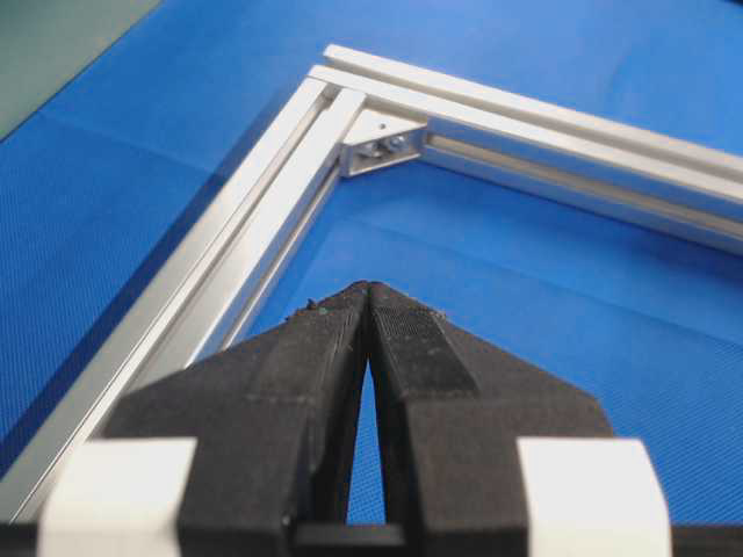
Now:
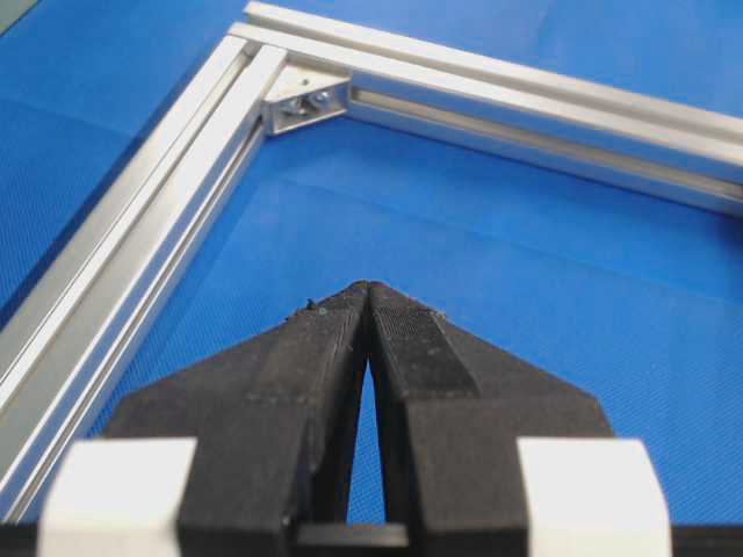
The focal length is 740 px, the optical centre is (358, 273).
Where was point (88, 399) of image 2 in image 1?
hidden
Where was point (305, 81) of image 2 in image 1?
[382, 125]
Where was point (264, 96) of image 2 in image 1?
[342, 139]
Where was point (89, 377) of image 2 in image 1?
hidden
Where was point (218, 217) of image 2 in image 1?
[295, 254]
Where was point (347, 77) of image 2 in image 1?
[424, 122]
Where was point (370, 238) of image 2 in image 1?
[442, 282]
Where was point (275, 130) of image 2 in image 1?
[350, 172]
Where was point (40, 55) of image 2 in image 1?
[124, 89]
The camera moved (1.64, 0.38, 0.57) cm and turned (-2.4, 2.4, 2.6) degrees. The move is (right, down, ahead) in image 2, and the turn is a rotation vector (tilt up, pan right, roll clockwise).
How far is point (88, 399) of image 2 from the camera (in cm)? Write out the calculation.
In image 1: hidden, so can't triangulate
Depth ~ 22.9 cm
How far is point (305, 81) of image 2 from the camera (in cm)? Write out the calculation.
In image 1: (382, 125)
Lens distortion: small
With the camera's turn undone = (382, 125) rotated by (2.4, -2.4, -2.6) degrees = (344, 92)
Disparity in x = 344 - 305 = 39 px
Pixels from centre = 344 - 358 = -14 px
Depth = (focal length * move right - pixels from centre * move ahead) / disparity = (740 * 1.64 - (-14) * 0.57) / 39 = (1213.6 - (-7.98)) / 39 = 1221.58 / 39 = 31.3 cm
